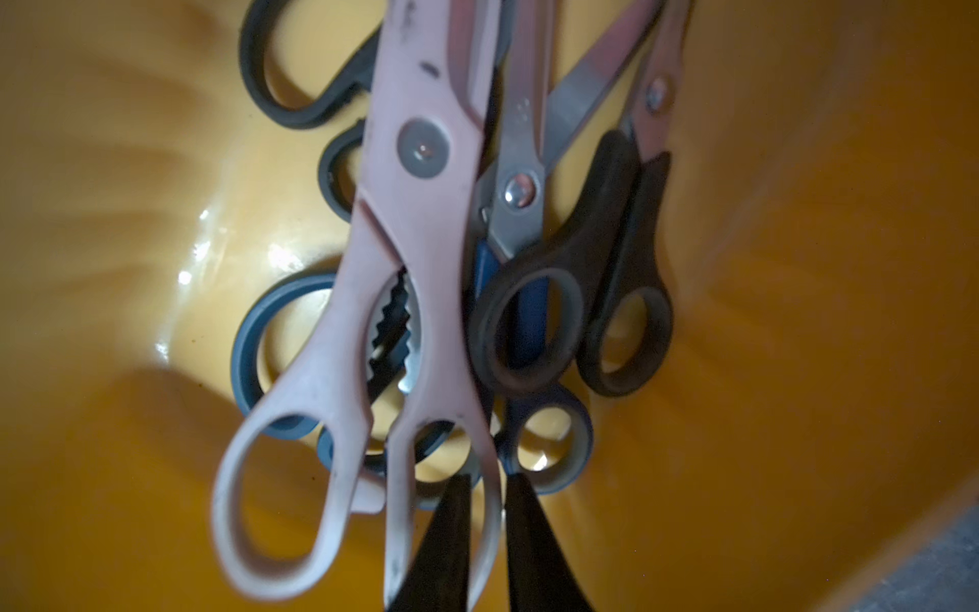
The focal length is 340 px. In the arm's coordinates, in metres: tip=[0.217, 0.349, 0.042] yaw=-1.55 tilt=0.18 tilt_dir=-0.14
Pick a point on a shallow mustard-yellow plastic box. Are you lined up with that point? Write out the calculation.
Shallow mustard-yellow plastic box: at (787, 462)
Going straight down, the gripper lands at: (486, 498)
Error right in the image ≈ 0.065 m
Error up in the image ≈ 0.025 m
Image right, in the arm's axes = (cos(yaw), sin(yaw)) = (cos(-1.55), sin(-1.55)) = (0.021, -1.000)
Image up, in the arm's axes = (-sin(yaw), cos(yaw)) = (1.000, 0.021)
Move = error right · image right + error up · image up = 0.065 · (0.021, -1.000) + 0.025 · (1.000, 0.021) = (0.026, -0.064) m
New position = tip + move = (0.217, 0.349) + (0.026, -0.064) = (0.243, 0.285) m
Length of the move = √(0.026² + (-0.064)²) = 0.069 m
Lined up (within 0.02 m)? 0.069 ≥ 0.02, so no
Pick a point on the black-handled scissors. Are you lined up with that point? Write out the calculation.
Black-handled scissors: at (596, 258)
Going straight down, the gripper lands at: (486, 498)
Error right in the image ≈ 0.028 m
Error up in the image ≈ 0.061 m
Image right, in the arm's axes = (cos(yaw), sin(yaw)) = (cos(-1.55), sin(-1.55)) = (0.021, -1.000)
Image up, in the arm's axes = (-sin(yaw), cos(yaw)) = (1.000, 0.021)
Move = error right · image right + error up · image up = 0.028 · (0.021, -1.000) + 0.061 · (1.000, 0.021) = (0.062, -0.027) m
New position = tip + move = (0.217, 0.349) + (0.062, -0.027) = (0.279, 0.322) m
Length of the move = √(0.062² + (-0.027)²) = 0.068 m
Lined up (within 0.02 m)? 0.068 ≥ 0.02, so no
